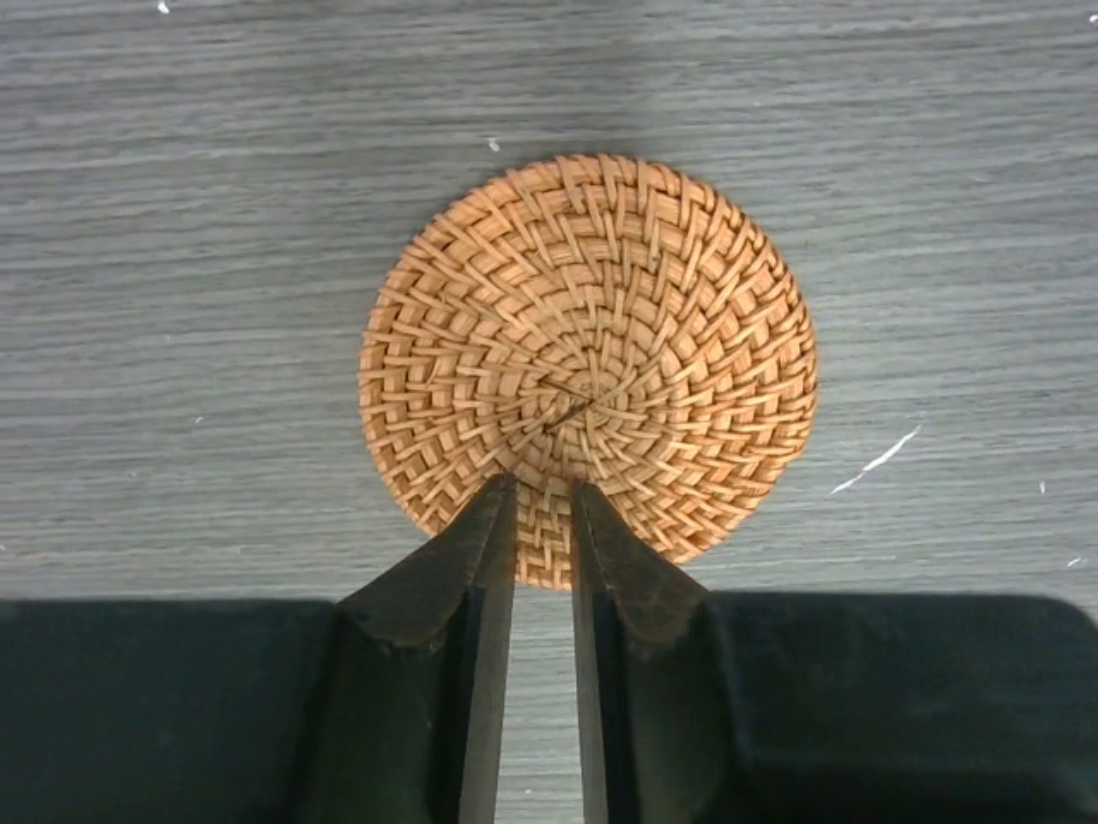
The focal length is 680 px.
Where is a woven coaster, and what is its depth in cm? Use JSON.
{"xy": [592, 321], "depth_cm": 13.7}
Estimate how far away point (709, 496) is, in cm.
14.9
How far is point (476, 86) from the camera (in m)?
0.13
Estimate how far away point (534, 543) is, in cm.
15.2
